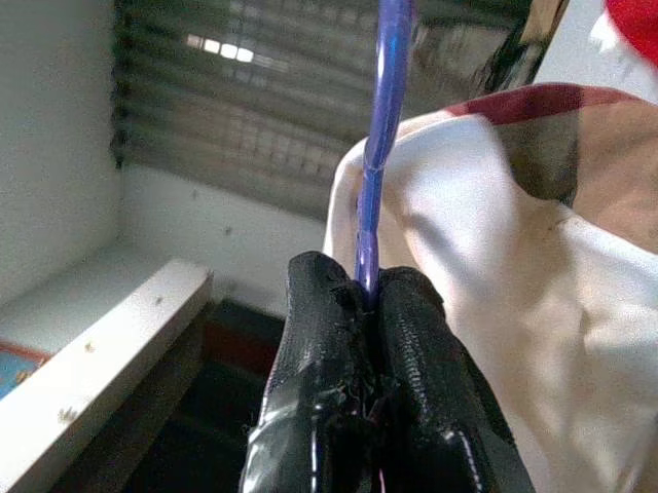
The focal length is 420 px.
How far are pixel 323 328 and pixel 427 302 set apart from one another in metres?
0.022

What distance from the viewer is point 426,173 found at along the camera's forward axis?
0.451 ft

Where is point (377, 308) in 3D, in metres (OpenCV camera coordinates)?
(0.010, 0.013, 0.082)

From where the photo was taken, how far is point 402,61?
7.6 cm

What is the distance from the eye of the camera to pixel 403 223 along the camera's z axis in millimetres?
136

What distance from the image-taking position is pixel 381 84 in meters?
0.076

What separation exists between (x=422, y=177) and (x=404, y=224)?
17 millimetres

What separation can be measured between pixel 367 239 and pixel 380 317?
2.0 centimetres

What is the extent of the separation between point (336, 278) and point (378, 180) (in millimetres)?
23

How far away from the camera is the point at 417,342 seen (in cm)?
6.5

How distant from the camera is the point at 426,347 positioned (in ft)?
0.211

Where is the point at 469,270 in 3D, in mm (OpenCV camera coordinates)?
(46, 8, 136)

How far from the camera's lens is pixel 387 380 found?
0.209 ft

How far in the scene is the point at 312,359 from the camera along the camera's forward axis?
6.1cm

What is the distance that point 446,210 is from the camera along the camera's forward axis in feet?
0.448

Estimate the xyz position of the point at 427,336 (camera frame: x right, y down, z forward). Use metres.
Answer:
(0.016, 0.015, 0.066)
